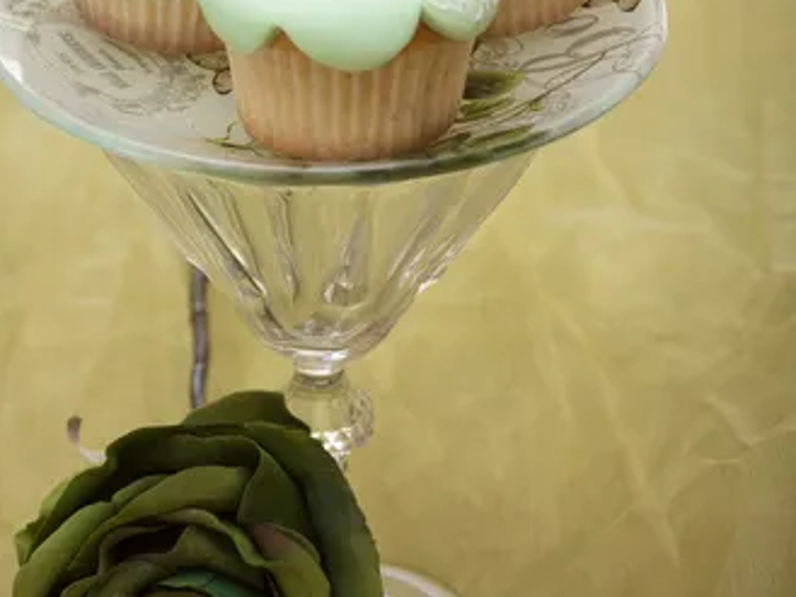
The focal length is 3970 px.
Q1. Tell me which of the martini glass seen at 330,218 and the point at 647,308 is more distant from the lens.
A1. the point at 647,308

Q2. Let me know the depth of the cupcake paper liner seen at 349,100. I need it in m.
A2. 0.846 m

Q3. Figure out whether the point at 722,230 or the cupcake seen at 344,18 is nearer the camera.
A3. the cupcake seen at 344,18

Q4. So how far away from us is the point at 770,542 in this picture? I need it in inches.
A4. 39.1 in

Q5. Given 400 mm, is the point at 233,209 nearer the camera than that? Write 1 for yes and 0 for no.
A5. 0

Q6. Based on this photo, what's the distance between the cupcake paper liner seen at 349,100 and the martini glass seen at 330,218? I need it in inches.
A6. 2.4 in

